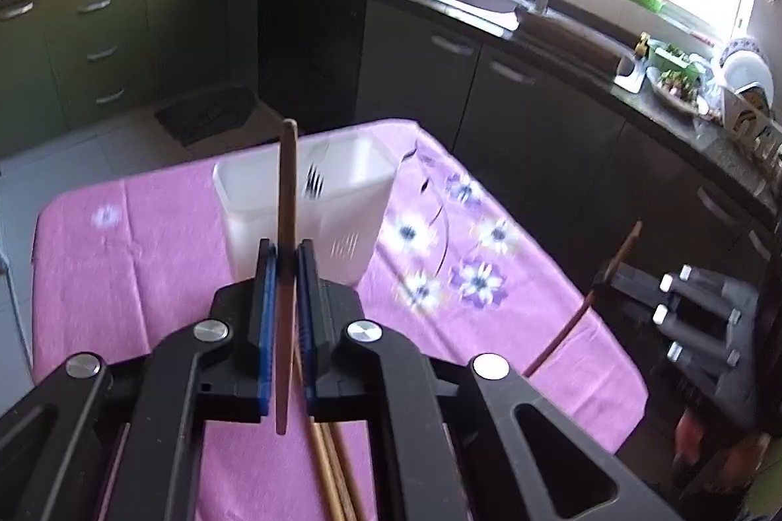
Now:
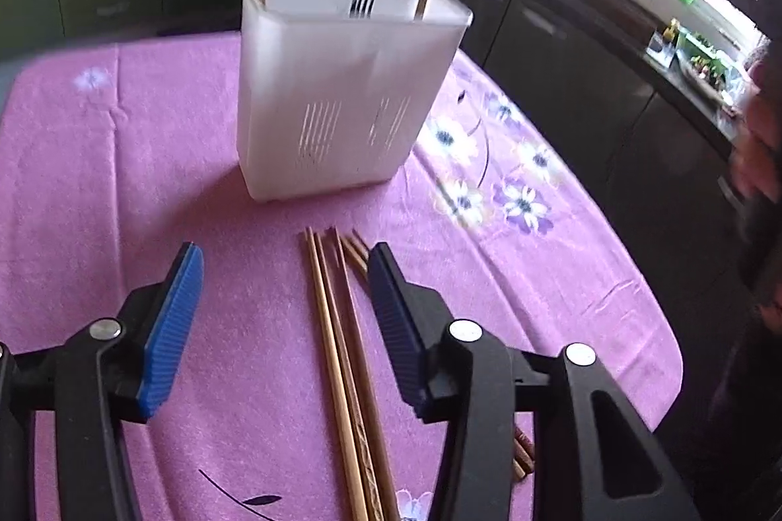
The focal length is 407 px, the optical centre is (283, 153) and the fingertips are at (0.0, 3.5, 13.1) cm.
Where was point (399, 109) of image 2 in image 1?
[351, 241]
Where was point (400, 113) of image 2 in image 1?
[352, 244]
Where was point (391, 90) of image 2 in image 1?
[341, 232]
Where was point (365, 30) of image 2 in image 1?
[312, 206]
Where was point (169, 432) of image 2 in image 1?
[204, 487]
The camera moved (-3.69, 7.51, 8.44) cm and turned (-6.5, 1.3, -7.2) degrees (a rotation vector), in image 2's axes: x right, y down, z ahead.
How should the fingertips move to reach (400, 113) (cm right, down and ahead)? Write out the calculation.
Match in image 1: (352, 244)
Lens distortion: small
Corrected for the turn = (352, 244) rotated by (6.5, -1.3, 7.2) degrees = (332, 204)
Disparity in y = 204 - 113 = 91 px
Pixels from centre = 204 - 153 = 51 px
Depth = (focal length * move down - pixels from centre * move ahead) / disparity = (407 * 7.51 - 51 * 8.44) / 91 = (3056.57 - 430.44) / 91 = 2626.13 / 91 = 28.9 cm
Right of the camera ~ 8.6 cm
Down from the camera ~ -2.9 cm
From the fingertips = (right, down, depth) - fingertips = (8.6, -2.9, 28.9) - (0.0, 3.5, 13.1) = (8.6, -6.4, 15.8) cm
Would closing now pinch that exact spot? no
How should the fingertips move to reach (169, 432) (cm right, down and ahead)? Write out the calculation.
Match in image 1: (204, 487)
Lens distortion: too large to triangulate
Estimated depth ~ 18.2 cm
Right of the camera ~ -6.4 cm
Down from the camera ~ 15.7 cm
From the fingertips = (right, down, depth) - fingertips = (-6.4, 15.7, 18.2) - (0.0, 3.5, 13.1) = (-6.4, 12.2, 5.1) cm
Would closing now pinch that exact spot? no
